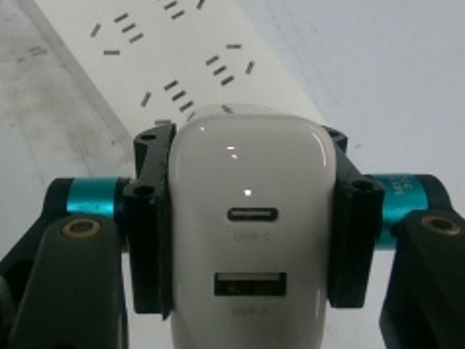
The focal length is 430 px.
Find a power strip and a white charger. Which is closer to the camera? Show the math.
Power strip: pixel (136, 12), depth ≈ 21.0 cm
White charger: pixel (252, 157), depth ≈ 9.1 cm
Depths: 9.1 < 21.0
Closer: white charger
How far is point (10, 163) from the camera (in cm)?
21.3
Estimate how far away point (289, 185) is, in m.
0.091
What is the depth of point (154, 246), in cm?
8.8
